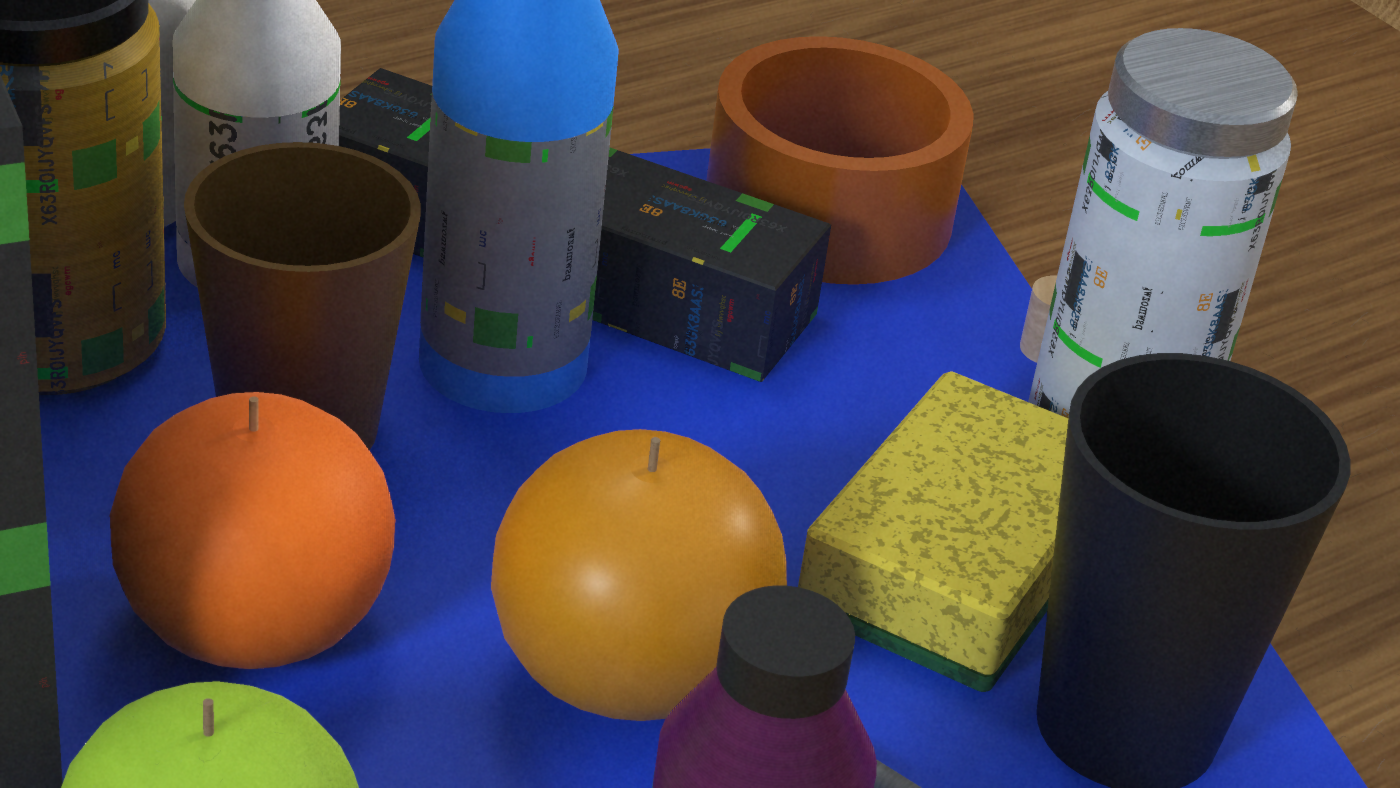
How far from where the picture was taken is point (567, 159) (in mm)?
786

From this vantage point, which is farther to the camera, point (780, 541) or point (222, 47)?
point (222, 47)

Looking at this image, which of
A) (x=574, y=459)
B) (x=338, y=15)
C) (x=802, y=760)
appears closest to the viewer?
(x=802, y=760)

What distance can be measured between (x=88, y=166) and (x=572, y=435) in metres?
0.175

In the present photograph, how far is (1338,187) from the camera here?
3.313 ft

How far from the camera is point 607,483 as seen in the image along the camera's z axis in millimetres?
697

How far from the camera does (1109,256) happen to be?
791 millimetres

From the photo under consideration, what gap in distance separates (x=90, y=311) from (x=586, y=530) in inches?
8.03

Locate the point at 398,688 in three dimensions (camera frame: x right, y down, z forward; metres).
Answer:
(-0.086, 0.084, 0.733)

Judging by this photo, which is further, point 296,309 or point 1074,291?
point 1074,291

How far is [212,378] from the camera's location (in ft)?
2.747

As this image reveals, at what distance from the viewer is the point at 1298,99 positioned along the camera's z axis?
41.84 inches

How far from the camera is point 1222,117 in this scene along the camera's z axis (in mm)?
755

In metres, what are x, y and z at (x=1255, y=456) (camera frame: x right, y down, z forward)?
(0.155, 0.017, 0.721)

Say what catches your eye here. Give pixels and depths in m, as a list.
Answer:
- cup [296, 308]: 0.753 m

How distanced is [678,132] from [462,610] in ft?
0.945

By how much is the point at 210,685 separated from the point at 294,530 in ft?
0.219

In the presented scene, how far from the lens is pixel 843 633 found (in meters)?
0.579
